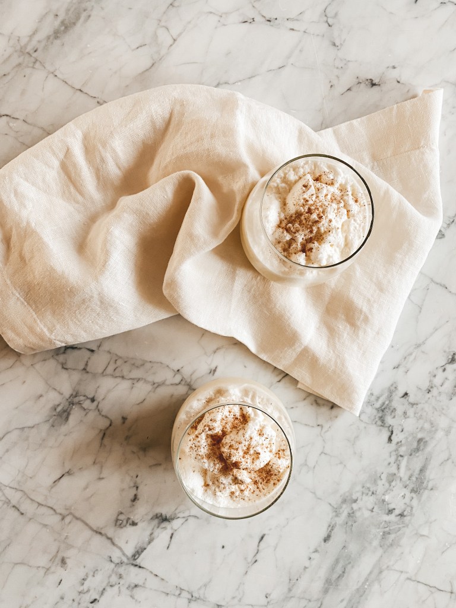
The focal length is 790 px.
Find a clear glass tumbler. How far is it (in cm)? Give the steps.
Position in the image: (214, 408)
Edge pixels: (226, 517), (234, 377)
Apparent size = √((234 − 226)² + (517 − 377)²) = 140 px
Physical size ≈ 9.6 cm
Depth = focal length × physical size / apparent size = 790 × 9.6 / 140 = 54.2 cm
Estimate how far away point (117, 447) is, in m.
0.60
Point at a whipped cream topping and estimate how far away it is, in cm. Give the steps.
Position in the image: (233, 456)
Edge pixels: (179, 466), (288, 446)
Apparent size = √((288 − 179)² + (466 − 446)²) = 111 px
Physical size ≈ 7.6 cm
Depth = focal length × physical size / apparent size = 790 × 7.6 / 111 = 54.1 cm
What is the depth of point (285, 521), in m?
0.61
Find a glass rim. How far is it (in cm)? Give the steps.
Position in the image: (231, 508)
Edge pixels: (227, 401), (236, 518)
Apparent size = √((236 − 227)² + (518 − 401)²) = 117 px
Physical size ≈ 8.0 cm
Depth = focal length × physical size / apparent size = 790 × 8.0 / 117 = 54.0 cm
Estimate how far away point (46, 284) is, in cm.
55.1
